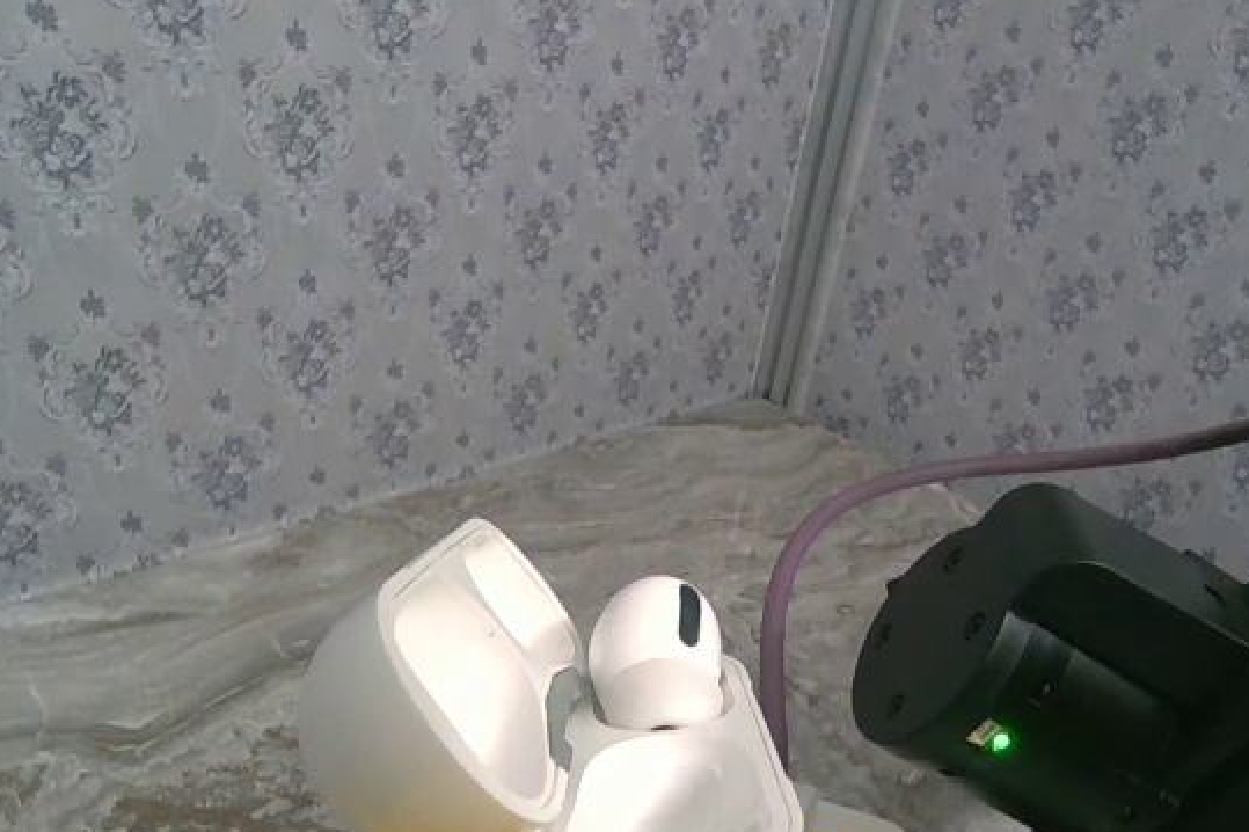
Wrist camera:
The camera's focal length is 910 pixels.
To crop away whatever lies beyond the lid, on the side opposite the white earbud at (654,640), which edge of the image would you trim, right or left?

left

Would the white earbud at (654,640) need a longer hook than the lid to pull it in to the camera?

yes

Turn the picture a quarter turn clockwise: would the white earbud at (654,640) be below or above the lid?

below

